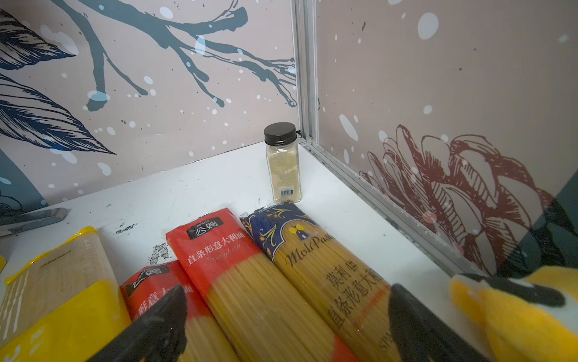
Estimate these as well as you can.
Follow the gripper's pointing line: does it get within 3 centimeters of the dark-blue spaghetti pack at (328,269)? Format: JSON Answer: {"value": false}
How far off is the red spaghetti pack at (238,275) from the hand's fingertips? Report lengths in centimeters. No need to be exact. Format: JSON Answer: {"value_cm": 11}
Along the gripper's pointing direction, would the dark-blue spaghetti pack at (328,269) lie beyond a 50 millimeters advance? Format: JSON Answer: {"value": true}
